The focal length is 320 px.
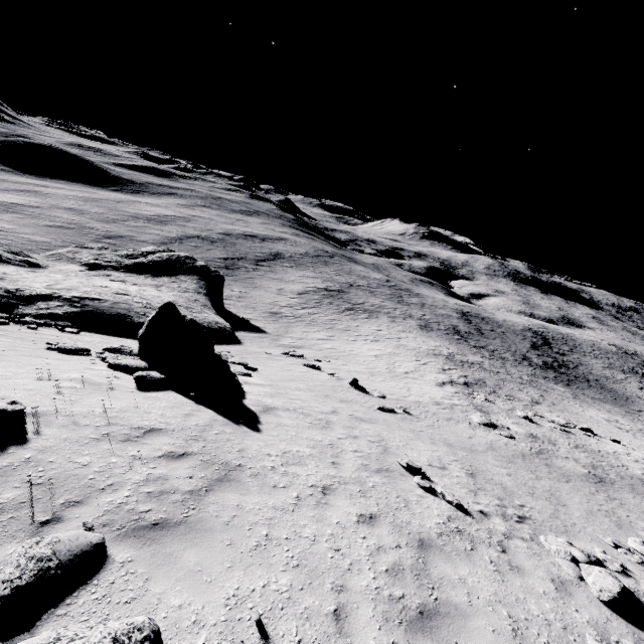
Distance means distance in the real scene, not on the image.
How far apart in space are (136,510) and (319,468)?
13.9 ft

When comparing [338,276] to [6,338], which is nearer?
[6,338]

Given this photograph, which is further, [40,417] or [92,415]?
[92,415]

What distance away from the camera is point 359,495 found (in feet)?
24.2

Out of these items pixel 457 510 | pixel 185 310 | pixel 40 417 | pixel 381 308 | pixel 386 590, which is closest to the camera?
pixel 386 590

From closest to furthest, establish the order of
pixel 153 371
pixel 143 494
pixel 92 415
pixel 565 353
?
pixel 143 494 → pixel 92 415 → pixel 153 371 → pixel 565 353

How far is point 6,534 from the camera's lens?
4.12 metres

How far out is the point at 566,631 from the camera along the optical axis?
532cm

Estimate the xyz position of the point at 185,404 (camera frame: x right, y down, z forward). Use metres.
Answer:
(-3.94, 2.37, 9.30)

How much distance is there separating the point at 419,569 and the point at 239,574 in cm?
316

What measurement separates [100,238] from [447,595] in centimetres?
6405

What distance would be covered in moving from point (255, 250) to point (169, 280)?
1635 inches

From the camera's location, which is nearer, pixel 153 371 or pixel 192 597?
pixel 192 597

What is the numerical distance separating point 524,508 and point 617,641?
4.48m

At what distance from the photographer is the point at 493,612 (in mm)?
5152

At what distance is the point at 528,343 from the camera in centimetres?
6319

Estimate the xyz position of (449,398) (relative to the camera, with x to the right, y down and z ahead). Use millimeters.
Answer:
(8734, 5282, 22094)

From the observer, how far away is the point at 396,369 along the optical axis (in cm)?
2781

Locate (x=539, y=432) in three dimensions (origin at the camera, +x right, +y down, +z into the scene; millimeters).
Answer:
(13330, 6742, 19703)

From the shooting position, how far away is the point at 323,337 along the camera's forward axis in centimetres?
3497

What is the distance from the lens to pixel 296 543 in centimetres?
526

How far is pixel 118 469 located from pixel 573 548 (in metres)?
10.4

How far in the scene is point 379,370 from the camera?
86.5ft
